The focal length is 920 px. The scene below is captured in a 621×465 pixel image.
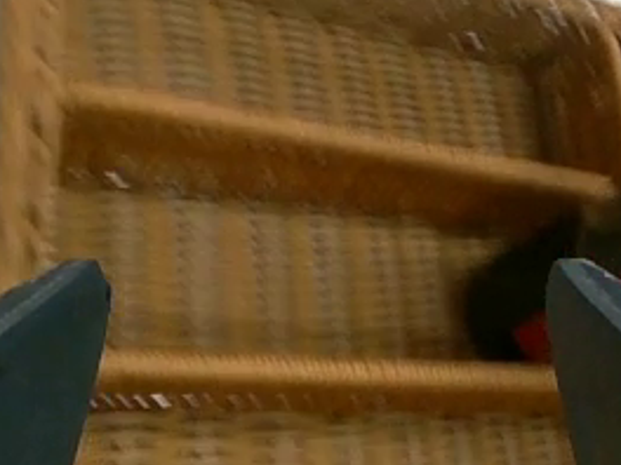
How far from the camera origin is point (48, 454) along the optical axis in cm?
12.7

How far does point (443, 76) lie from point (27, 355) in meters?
0.345

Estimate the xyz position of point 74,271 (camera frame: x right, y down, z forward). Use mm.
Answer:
(-35, 6, 139)

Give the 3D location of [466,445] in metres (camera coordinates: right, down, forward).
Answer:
(0.063, 0.084, 0.367)

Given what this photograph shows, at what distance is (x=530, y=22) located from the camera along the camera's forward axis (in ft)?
1.402

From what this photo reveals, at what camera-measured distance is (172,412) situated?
0.314m

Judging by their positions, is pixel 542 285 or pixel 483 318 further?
pixel 483 318

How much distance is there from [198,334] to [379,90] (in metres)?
0.149

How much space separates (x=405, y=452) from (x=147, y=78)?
176 millimetres

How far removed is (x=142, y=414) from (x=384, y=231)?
0.130m

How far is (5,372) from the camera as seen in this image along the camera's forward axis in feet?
0.364

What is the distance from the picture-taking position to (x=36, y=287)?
0.425 ft

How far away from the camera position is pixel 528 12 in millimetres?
420

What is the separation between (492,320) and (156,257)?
139 mm

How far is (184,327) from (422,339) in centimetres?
10.2

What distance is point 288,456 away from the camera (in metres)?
0.331

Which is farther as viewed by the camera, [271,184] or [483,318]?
[483,318]

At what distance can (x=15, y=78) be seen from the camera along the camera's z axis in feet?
0.905

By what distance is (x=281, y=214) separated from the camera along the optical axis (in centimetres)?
36.5

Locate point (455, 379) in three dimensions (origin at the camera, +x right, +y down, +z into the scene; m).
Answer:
(0.049, 0.049, 0.308)
